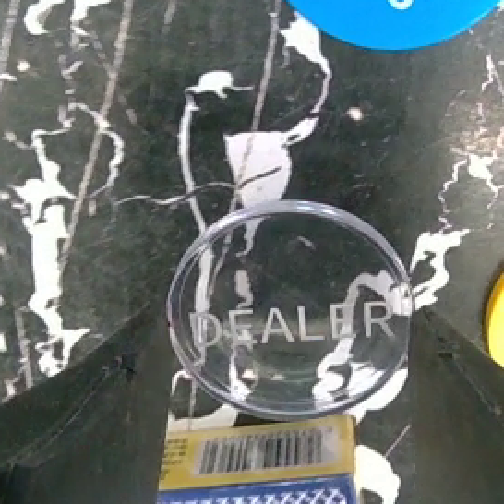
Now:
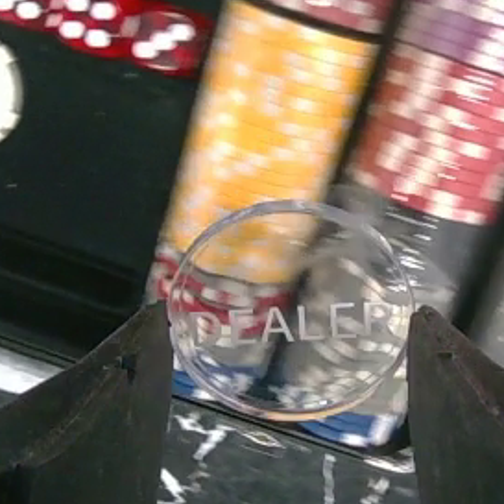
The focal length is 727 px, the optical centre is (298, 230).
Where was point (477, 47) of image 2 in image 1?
out of view
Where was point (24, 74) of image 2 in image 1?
out of view
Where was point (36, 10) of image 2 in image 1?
out of view
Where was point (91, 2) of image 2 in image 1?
out of view
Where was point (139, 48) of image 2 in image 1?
out of view
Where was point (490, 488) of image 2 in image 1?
on the gripper
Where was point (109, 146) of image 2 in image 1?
out of view
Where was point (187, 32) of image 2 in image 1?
out of view
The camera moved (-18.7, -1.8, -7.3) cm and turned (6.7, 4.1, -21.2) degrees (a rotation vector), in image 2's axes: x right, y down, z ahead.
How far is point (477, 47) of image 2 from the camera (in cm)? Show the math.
Match in image 1: out of view, so can't triangulate
Estimated depth ≈ 16.8 cm
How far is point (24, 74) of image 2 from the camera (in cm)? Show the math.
Match in image 1: out of view, so can't triangulate
Estimated depth ≈ 22.2 cm
